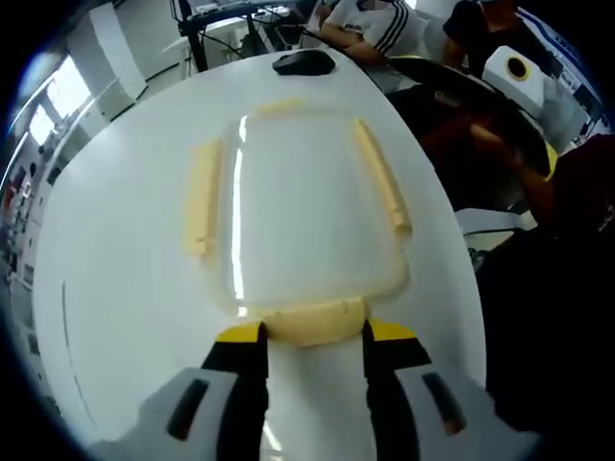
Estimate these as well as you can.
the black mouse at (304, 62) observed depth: 231 mm.
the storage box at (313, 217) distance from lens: 153 mm.
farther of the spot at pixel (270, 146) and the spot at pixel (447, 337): The spot at pixel (270, 146).
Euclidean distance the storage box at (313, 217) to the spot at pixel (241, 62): 396 mm.
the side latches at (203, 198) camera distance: 161 mm.
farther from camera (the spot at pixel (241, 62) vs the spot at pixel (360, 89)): The spot at pixel (241, 62).
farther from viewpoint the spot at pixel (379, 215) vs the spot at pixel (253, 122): The spot at pixel (253, 122).
